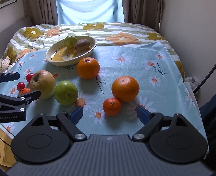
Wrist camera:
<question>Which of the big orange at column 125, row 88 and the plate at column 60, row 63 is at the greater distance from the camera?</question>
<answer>The plate.</answer>
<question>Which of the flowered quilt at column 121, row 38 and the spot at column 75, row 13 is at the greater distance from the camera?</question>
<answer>The spot at column 75, row 13.</answer>
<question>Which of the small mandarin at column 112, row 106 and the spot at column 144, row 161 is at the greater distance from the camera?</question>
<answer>The small mandarin at column 112, row 106.</answer>
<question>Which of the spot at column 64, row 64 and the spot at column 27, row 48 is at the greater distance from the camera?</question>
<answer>The spot at column 27, row 48.</answer>
